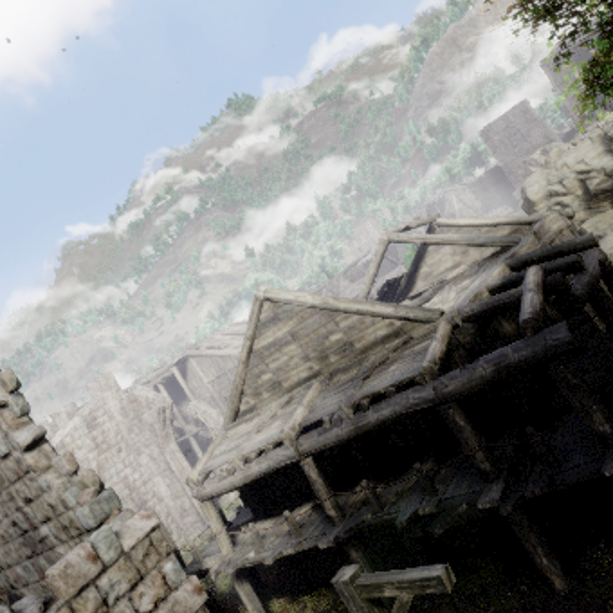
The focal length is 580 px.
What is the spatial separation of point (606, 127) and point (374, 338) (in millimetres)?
26179

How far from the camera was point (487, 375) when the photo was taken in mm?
11773

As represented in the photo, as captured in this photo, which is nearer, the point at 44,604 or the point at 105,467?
the point at 44,604

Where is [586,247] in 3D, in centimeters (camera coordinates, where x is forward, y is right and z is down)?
(1675, 762, -156)

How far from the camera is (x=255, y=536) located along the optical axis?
52.9ft

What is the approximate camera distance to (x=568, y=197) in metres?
34.3

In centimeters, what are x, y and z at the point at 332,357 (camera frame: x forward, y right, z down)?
(1643, 67, 150)

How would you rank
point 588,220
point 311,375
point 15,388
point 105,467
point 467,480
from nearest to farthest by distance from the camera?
point 15,388, point 467,480, point 311,375, point 105,467, point 588,220

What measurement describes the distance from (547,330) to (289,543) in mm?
8714

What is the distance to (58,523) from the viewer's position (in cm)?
869

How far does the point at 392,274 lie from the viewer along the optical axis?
53771 millimetres

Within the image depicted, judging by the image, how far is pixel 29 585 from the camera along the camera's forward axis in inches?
391

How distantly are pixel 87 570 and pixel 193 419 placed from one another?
4130 cm

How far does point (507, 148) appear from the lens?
7256cm

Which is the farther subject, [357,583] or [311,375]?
[311,375]

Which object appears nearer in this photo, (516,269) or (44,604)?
(44,604)

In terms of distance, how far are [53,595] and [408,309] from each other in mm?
10452

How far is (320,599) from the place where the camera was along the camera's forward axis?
17.7m

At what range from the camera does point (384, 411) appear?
13.2 m

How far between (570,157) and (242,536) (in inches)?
1118

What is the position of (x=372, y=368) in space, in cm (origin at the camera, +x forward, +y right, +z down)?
(1469, 159, 161)

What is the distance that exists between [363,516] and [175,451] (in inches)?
854

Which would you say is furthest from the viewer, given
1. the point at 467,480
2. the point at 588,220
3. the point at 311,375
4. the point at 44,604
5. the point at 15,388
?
the point at 588,220
